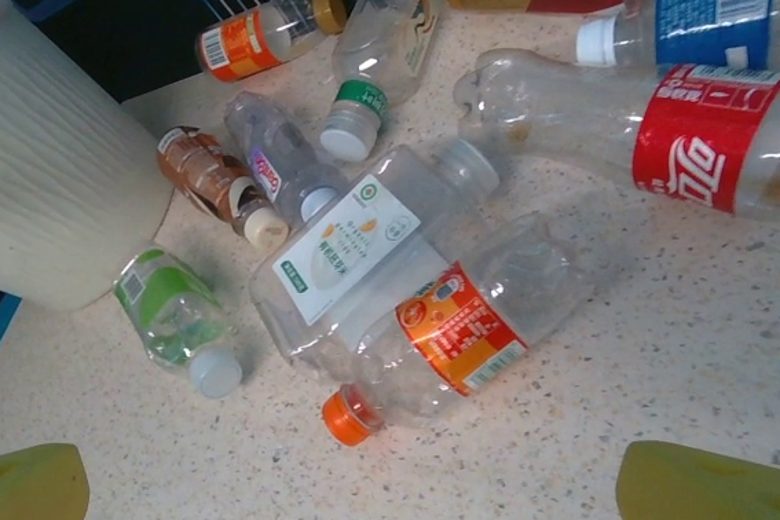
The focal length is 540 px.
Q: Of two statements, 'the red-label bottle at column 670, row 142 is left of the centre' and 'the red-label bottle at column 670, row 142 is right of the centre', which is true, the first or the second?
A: the second
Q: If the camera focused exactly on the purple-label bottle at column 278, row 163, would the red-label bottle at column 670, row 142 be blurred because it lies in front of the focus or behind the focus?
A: in front of the focus
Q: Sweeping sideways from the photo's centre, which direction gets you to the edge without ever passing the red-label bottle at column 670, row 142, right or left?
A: left
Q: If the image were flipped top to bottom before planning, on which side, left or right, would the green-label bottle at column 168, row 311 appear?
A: left
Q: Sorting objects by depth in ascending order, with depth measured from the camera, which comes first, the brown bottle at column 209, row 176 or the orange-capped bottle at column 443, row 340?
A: the orange-capped bottle
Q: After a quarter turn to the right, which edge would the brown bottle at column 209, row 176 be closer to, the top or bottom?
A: top
